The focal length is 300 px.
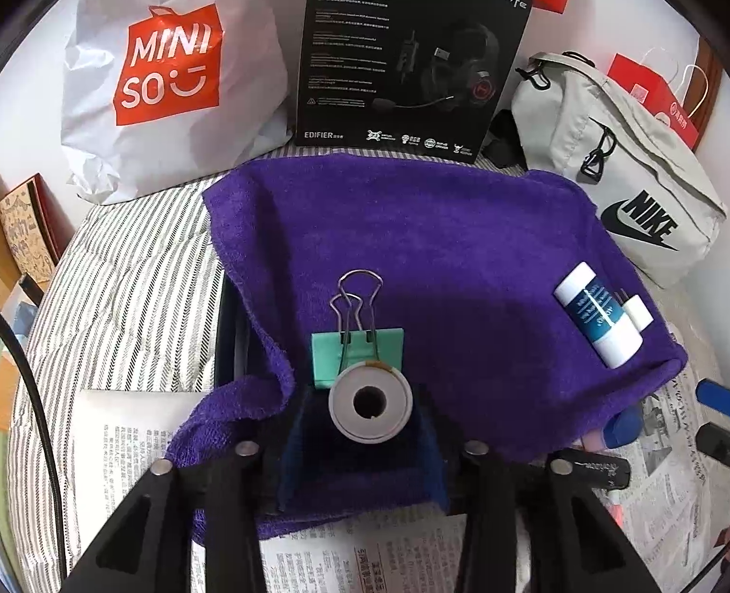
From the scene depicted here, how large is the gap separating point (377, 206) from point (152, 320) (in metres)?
0.171

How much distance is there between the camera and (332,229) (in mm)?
194

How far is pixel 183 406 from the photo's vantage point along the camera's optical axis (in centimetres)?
11.5

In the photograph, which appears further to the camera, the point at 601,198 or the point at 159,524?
the point at 601,198

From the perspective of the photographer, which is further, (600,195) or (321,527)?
(600,195)

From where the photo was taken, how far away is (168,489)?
1.98 inches

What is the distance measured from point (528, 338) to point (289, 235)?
165 mm

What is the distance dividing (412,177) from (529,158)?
216 mm

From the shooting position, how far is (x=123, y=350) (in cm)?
12.7

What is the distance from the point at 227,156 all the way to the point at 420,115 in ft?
0.630

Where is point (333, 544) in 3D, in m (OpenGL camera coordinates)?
(-0.013, -0.104, -0.091)

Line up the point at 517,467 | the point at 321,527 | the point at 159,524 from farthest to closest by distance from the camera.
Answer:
the point at 321,527, the point at 517,467, the point at 159,524

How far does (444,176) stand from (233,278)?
178 mm

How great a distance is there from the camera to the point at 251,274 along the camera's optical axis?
0.129 metres

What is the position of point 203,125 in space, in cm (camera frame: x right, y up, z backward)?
(-12.2, 13.3, -17.3)

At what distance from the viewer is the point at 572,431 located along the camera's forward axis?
12.7 cm

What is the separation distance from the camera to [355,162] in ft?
0.649

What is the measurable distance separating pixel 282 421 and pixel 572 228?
0.310m

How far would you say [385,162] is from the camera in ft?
0.666

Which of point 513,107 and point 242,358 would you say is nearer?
point 242,358

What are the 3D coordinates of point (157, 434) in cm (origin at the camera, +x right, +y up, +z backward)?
(-9.9, -6.4, -10.3)

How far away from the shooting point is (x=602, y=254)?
0.730 ft

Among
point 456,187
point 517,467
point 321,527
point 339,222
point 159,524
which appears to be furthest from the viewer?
point 456,187
